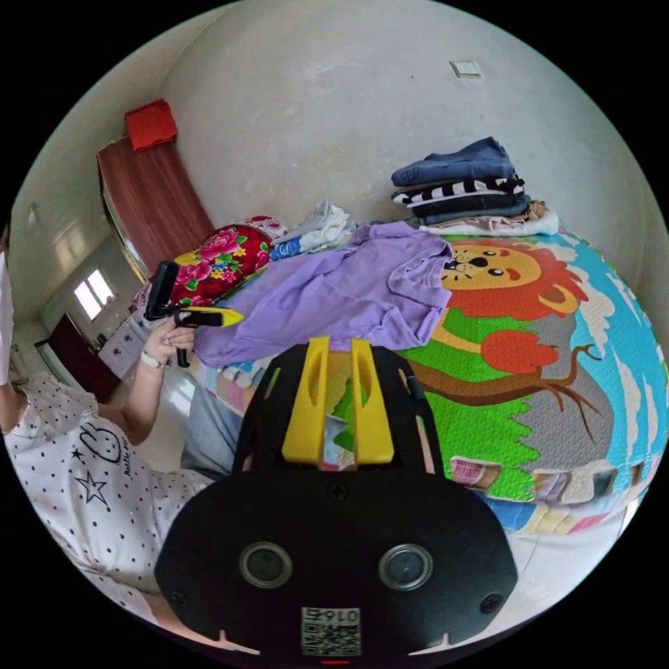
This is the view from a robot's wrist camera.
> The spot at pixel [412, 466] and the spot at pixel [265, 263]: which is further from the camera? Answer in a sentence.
From the camera's viewpoint, the farther of the spot at pixel [412, 466] and the spot at pixel [265, 263] is the spot at pixel [265, 263].
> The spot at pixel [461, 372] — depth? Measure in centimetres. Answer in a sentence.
The distance between the camera and the spot at pixel [461, 372] comes out to 21.1 cm.
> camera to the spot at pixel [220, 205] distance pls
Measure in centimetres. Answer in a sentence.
The spot at pixel [220, 205] appears at a camera distance of 131.3 cm.
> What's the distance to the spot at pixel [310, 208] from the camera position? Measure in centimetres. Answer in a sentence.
The depth of the spot at pixel [310, 208] is 111.0 cm.
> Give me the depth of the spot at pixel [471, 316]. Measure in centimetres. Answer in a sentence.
The spot at pixel [471, 316] lies at roughly 26.7 cm from the camera.
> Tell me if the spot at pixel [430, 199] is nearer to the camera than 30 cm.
Nope
